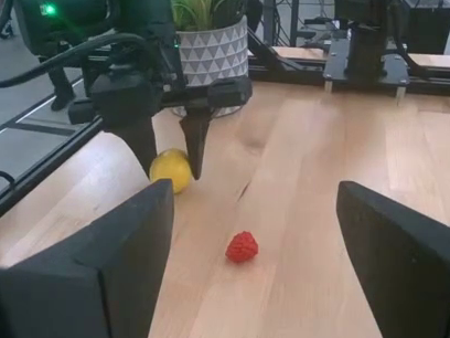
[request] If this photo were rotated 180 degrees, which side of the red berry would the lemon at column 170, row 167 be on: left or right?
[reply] right
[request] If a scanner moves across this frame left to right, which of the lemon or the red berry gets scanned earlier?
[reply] the lemon
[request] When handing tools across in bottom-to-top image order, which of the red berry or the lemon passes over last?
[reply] the lemon
